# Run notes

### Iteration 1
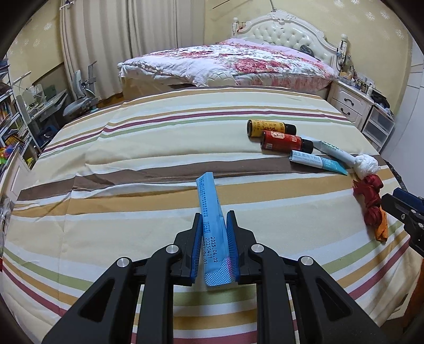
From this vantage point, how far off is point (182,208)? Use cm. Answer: 14.8 cm

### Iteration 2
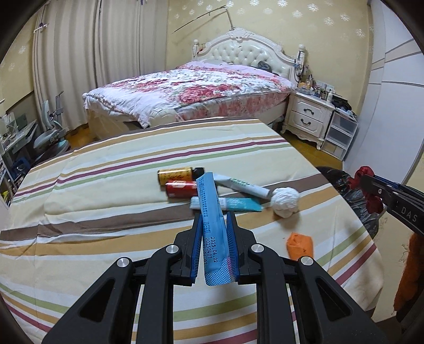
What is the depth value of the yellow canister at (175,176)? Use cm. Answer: 23.3 cm
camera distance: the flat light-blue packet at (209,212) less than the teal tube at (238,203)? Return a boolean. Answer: true
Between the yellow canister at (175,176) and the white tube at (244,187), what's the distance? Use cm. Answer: 10.0 cm

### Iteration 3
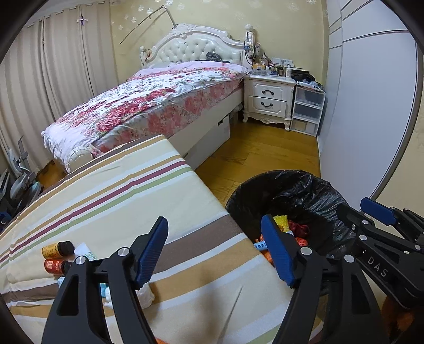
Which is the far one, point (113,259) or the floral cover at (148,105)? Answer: the floral cover at (148,105)
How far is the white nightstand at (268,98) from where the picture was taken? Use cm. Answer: 145.8 cm
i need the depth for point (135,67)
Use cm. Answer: 221.5 cm

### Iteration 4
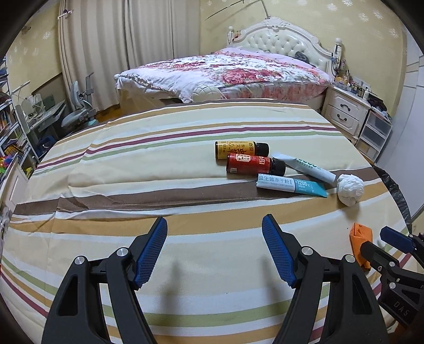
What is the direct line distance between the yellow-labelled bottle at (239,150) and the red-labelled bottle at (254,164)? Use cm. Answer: 3.2 cm

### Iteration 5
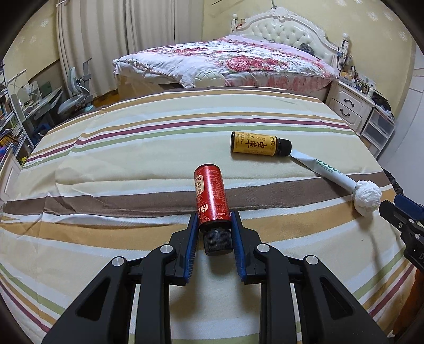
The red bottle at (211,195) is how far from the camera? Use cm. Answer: 11.5 cm

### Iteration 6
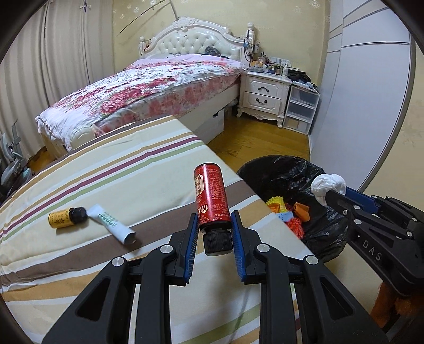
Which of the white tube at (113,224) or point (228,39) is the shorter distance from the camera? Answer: the white tube at (113,224)
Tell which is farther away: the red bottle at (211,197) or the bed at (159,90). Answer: the bed
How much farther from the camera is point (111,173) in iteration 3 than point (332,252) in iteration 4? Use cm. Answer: 14.5 cm
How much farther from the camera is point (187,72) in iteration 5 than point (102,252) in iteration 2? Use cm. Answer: 29.2 cm
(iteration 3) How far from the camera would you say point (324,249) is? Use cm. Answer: 24.9 cm
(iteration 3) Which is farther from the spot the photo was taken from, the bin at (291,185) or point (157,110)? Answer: point (157,110)
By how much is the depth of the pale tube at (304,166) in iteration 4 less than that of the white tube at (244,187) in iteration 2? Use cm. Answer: 4.0 cm
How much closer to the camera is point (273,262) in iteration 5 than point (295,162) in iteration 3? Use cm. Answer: 115.5 cm
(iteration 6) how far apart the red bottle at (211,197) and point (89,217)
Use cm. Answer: 18.1 cm
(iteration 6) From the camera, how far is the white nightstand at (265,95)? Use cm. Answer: 149.2 cm
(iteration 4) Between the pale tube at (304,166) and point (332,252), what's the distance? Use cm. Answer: 11.3 cm
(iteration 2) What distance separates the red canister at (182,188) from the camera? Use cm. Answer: 21.4 cm
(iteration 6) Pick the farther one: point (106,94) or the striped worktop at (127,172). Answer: point (106,94)
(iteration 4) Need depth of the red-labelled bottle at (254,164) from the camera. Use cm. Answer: 18.2 cm
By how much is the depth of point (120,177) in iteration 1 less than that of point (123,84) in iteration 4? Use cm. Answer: 100.8 cm
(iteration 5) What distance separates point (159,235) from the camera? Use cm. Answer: 12.5 cm
